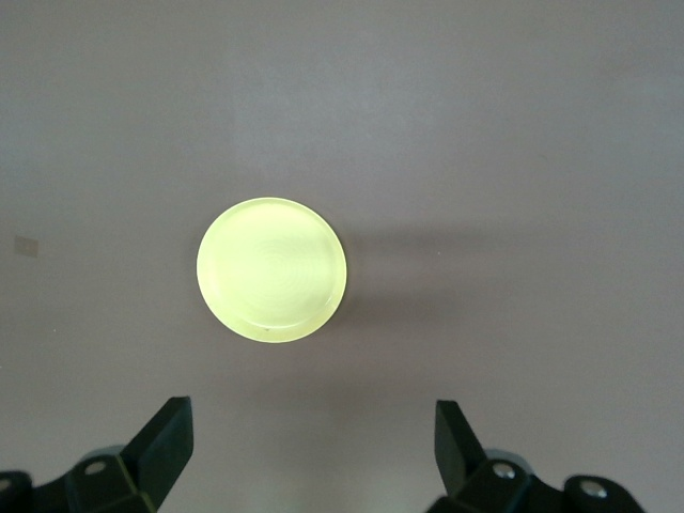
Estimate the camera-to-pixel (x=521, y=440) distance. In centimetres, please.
57.5
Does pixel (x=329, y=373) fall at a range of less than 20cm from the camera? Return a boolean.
False
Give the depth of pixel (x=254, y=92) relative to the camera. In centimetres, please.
48.6
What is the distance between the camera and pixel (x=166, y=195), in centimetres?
51.3
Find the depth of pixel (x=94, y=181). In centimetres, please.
51.1
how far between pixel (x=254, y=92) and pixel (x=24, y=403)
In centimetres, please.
53.7
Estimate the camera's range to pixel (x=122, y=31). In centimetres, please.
47.5
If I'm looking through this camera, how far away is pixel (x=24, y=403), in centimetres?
57.8
